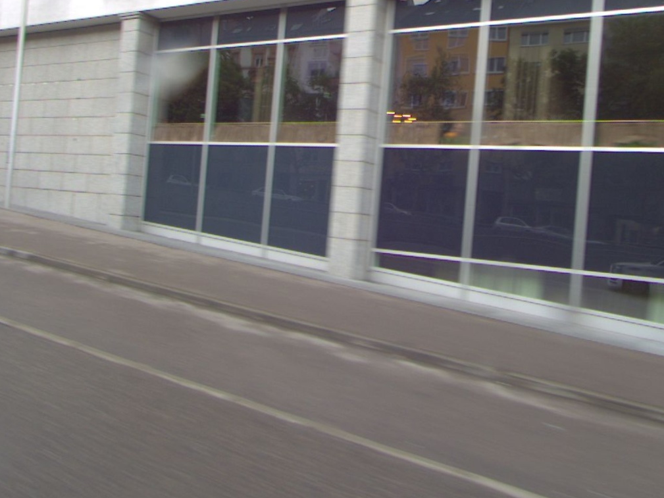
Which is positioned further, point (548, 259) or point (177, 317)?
point (548, 259)

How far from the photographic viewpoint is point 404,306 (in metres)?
9.61

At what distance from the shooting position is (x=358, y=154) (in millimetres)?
11949

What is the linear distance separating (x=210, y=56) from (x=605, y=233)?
36.9 ft

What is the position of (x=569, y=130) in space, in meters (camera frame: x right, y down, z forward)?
(3.91, -1.88, 10.48)

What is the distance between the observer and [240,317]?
8.43 m

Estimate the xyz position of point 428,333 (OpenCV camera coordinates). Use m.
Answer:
(1.21, 1.01, 8.07)

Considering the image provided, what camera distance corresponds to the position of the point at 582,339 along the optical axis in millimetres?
8641

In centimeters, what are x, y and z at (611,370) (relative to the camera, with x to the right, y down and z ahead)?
(312, 130, 720)

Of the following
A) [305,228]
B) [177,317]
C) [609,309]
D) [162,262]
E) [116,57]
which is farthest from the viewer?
[116,57]

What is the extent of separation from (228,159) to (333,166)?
2719 millimetres

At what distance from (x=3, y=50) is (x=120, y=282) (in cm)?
1283

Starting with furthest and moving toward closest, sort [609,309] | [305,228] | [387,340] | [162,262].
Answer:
[305,228]
[162,262]
[609,309]
[387,340]

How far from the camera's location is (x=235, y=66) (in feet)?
58.6

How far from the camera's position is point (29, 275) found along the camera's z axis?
958 centimetres

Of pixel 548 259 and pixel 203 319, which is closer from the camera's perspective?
pixel 203 319

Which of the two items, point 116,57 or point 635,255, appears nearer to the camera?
point 635,255

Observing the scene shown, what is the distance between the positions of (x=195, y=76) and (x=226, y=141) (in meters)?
4.23

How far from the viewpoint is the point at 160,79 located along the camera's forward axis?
15.9 meters

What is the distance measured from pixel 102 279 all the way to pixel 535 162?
23.4ft

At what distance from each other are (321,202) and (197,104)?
12.4 m

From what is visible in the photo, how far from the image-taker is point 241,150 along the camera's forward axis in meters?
14.2

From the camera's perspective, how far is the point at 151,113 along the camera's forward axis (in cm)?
1569
